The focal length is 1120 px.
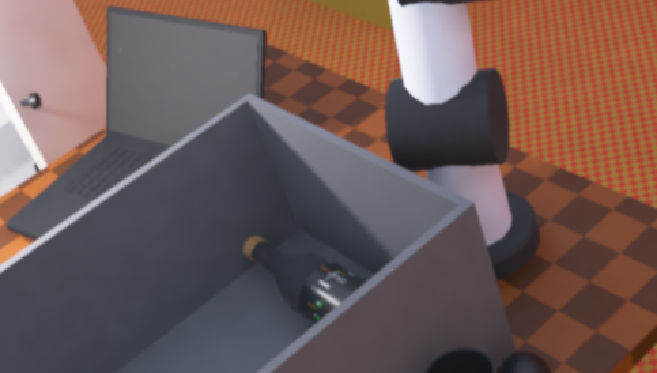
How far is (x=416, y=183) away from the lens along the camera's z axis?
1.167 metres

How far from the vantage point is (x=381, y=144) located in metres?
1.620

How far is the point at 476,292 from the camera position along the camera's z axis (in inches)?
45.92

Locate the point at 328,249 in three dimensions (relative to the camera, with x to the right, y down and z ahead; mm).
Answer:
(0, 82, 1470)

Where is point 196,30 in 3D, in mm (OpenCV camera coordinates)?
(-194, -230, 1668)

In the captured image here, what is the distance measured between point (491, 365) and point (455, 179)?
0.258m

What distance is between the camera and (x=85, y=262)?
4.350ft

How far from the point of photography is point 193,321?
1439 mm

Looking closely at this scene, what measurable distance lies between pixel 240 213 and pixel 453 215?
411 millimetres

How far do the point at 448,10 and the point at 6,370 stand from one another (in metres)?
0.647

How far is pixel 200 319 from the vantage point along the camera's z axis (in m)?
1.439

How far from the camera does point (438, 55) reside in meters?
1.208

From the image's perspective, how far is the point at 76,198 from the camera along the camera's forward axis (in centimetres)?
172.3

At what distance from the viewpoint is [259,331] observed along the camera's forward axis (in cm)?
138.9

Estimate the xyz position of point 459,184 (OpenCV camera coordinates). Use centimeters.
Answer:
(14.9, -0.2, 128.1)
